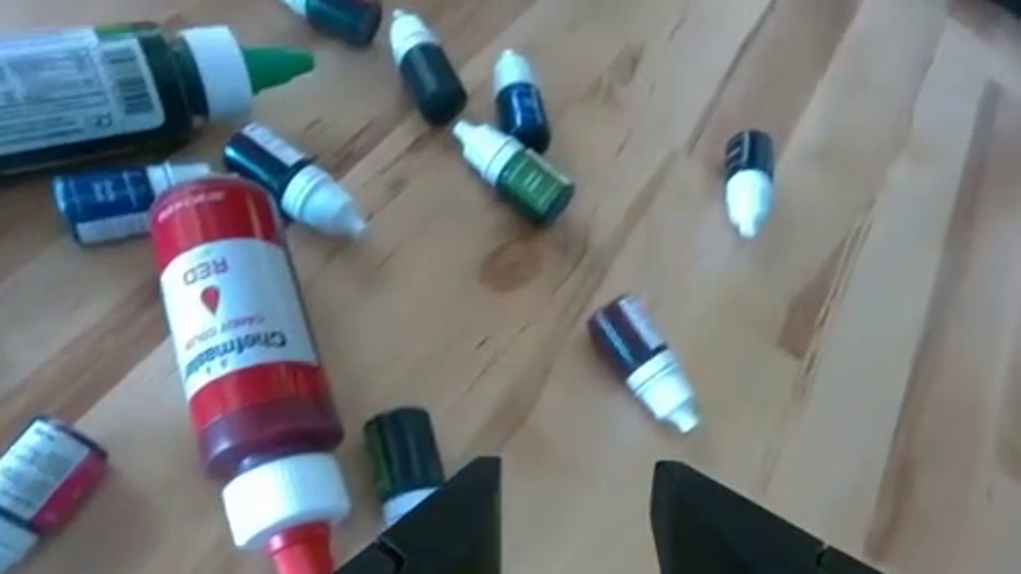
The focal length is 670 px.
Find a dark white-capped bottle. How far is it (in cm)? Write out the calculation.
Position in the image: (404, 449)
Edge pixels: (372, 471), (438, 455)
Size in pixels = √((438 − 372)² + (471 − 455)²) = 68 px
Actual size ≈ 1.8 cm
Distance from the camera = focal length × actual size ÷ size in pixels = 670 × 1.8 ÷ 68 = 17.7 cm
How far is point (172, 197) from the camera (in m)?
0.178
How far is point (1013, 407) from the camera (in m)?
0.288
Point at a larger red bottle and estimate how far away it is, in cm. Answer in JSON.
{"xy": [244, 339], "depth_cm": 16.5}
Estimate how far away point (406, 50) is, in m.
0.250
